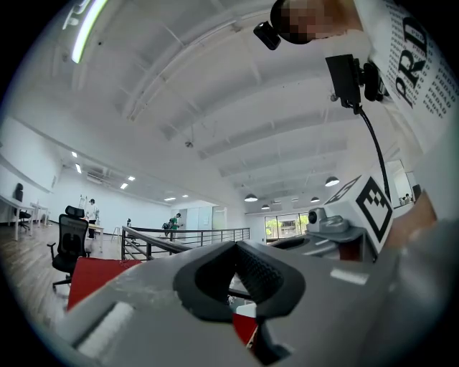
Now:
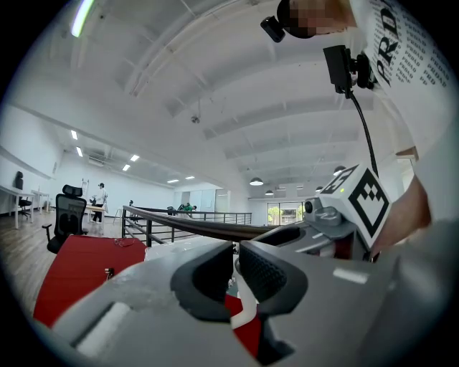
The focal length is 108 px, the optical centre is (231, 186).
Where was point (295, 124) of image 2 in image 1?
[284, 141]
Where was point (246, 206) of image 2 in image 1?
[243, 221]
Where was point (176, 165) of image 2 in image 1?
[173, 186]
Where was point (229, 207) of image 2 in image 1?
[226, 223]
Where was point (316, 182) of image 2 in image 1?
[311, 193]
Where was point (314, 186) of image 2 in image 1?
[309, 197]
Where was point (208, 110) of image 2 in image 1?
[201, 132]
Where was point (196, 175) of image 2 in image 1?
[192, 194]
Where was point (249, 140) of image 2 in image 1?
[242, 159]
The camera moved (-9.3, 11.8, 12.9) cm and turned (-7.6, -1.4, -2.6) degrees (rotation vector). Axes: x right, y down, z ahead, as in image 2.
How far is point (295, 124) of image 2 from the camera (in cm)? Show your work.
In image 1: (284, 141)
Lens distortion: too large to triangulate
Depth by eye ≈ 278.3 cm
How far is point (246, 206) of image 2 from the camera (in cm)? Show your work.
In image 1: (243, 221)
Lens distortion: small
Corrected for the turn = (243, 221) rotated by (7.6, 1.4, 2.6) degrees = (244, 206)
Parallax in x = 244 - 246 = -2 px, too small to triangulate
Depth by eye ≈ 595.8 cm
